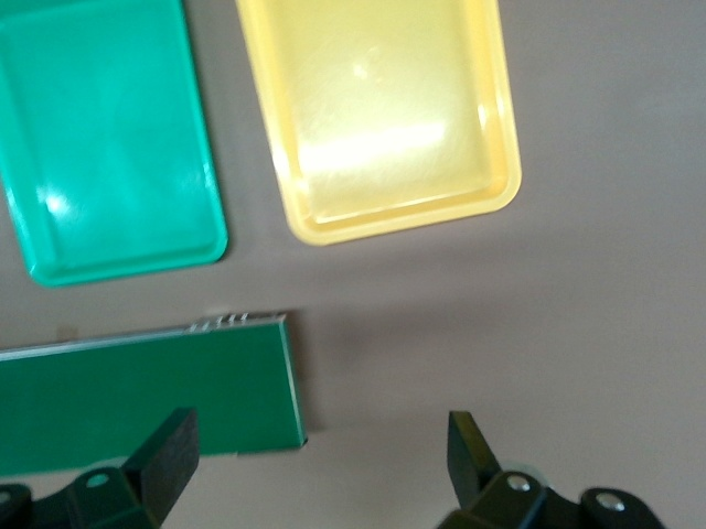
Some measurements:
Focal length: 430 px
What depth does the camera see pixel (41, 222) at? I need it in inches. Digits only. 20.5
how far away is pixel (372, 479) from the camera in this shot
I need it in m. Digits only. 0.570
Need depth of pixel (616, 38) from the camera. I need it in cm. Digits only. 46.6
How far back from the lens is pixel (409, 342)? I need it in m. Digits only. 0.535
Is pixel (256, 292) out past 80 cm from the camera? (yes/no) no
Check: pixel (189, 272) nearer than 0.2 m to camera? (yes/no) no
